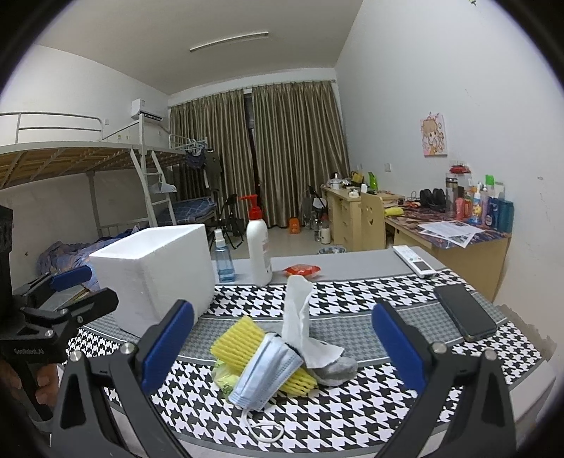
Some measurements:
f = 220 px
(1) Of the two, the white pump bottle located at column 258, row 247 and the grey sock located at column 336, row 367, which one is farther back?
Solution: The white pump bottle is more distant.
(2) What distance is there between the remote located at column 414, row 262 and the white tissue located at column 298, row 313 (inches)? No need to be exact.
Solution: Best guess: 16 in.
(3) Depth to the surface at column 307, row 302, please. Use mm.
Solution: The depth is 229 mm.
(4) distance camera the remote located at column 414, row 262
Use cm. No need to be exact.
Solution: Estimated at 46 cm.
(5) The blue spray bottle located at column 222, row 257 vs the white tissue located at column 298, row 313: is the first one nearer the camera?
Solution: No.
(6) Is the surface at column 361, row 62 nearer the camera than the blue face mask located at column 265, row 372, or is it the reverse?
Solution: I'd say the blue face mask located at column 265, row 372.
